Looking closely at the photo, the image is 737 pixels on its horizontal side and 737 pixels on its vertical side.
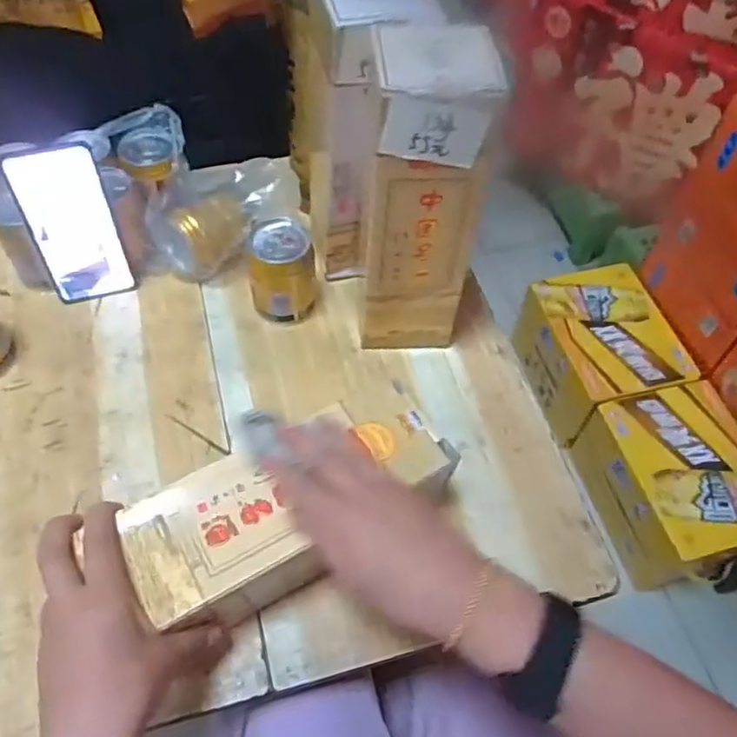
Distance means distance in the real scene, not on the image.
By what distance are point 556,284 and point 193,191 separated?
772 millimetres

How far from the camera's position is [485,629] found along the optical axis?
37.9 cm

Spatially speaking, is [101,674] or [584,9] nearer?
[101,674]

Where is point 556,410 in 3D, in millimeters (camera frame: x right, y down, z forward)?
(349, 78, 1222)

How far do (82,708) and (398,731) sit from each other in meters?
0.345

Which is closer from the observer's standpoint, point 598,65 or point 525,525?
point 525,525

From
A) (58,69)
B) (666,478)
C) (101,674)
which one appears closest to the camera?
(101,674)

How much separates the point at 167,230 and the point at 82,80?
0.315 m

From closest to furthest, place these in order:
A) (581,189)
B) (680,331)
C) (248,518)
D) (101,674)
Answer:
(101,674), (248,518), (680,331), (581,189)

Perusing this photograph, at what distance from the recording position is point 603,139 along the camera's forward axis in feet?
4.283

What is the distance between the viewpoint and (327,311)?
68.9 centimetres

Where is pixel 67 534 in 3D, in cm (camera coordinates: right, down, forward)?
(-20.3, 11.1, 44.3)

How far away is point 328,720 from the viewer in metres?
0.536

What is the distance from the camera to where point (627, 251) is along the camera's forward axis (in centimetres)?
140.9

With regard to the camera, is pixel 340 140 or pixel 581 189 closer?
pixel 340 140

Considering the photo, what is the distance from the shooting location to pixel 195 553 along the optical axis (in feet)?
1.480

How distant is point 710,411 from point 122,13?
1.042m

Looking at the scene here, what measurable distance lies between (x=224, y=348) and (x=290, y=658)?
29.9 cm

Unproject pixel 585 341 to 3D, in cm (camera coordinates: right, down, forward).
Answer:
(38.2, -4.8, 116.1)

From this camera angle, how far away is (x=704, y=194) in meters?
1.042

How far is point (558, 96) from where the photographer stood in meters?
1.329

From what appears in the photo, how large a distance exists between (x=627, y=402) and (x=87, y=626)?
0.914 meters

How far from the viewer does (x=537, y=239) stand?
1.533m
